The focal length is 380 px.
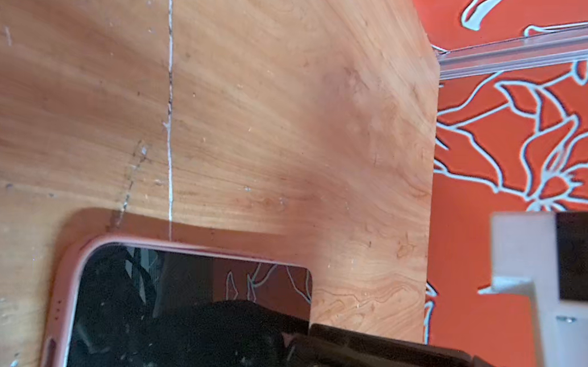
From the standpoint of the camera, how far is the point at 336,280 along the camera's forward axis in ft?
1.031

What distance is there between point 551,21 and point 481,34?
8.2 centimetres

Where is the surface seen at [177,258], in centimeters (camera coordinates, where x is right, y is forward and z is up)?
(-4.6, 14.4, -2.8)

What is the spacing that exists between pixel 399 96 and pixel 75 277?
1.363ft

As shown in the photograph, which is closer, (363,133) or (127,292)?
(127,292)

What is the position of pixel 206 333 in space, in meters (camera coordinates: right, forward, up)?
(-0.038, 0.158, -0.061)

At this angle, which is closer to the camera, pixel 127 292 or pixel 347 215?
pixel 127 292

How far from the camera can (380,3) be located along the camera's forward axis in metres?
0.398

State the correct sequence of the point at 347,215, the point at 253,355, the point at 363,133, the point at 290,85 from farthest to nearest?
the point at 363,133, the point at 347,215, the point at 290,85, the point at 253,355

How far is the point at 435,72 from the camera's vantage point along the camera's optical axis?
636 millimetres

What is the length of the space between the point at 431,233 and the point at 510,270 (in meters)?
0.579

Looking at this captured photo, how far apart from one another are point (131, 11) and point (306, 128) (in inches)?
5.71

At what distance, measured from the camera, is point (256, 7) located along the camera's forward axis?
209 mm

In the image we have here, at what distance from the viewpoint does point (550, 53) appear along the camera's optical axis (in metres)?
0.674

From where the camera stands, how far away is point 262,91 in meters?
0.215

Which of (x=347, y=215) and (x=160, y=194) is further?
(x=347, y=215)

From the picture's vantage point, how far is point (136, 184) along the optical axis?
0.451ft

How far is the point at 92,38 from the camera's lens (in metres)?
0.121

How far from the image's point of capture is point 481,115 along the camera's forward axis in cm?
71.4

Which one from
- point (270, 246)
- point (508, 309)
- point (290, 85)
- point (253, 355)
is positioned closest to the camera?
point (253, 355)

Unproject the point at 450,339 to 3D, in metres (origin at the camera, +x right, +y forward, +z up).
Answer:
(0.253, 0.688, -0.246)

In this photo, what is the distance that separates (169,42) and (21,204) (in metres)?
0.084

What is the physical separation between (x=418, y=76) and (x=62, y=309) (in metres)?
0.520
